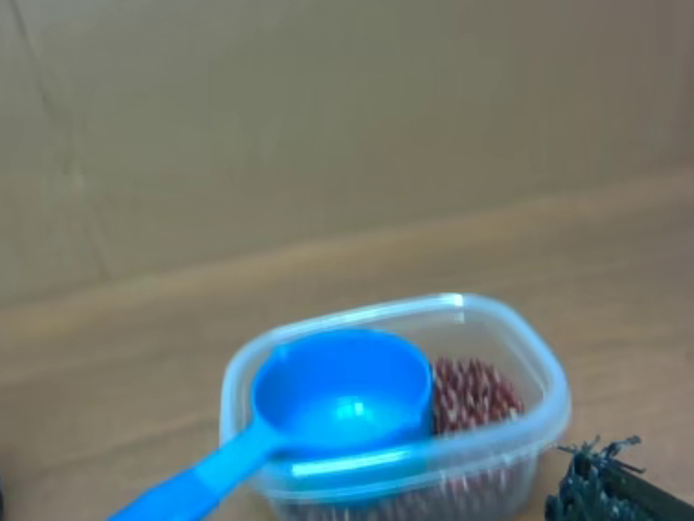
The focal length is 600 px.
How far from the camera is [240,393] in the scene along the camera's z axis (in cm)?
29.5

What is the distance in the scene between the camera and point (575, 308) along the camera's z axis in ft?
1.463

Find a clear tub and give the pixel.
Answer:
(407, 516)

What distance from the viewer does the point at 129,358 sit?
1.538 feet

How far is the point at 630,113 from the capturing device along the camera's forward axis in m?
0.616

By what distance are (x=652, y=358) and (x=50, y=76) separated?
1.721ft

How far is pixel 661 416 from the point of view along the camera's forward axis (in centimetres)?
34.4

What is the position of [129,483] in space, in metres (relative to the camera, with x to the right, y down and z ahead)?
(-0.131, 0.135, 0.345)

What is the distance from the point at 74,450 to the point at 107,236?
264mm

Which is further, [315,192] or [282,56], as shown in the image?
[315,192]

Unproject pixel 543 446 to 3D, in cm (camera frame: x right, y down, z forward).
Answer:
(7.9, 7.6, 25.3)

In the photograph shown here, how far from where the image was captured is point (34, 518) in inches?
12.96

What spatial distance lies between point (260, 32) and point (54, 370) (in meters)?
0.344

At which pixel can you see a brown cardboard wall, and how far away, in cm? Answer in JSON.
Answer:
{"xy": [240, 105], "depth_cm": 55.4}

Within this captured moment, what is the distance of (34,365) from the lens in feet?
1.577

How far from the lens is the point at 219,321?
50.3cm

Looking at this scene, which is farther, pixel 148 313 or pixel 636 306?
pixel 148 313

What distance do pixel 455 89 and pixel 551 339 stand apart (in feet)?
0.885

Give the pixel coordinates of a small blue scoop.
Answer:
(297, 422)

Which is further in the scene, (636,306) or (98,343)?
(98,343)
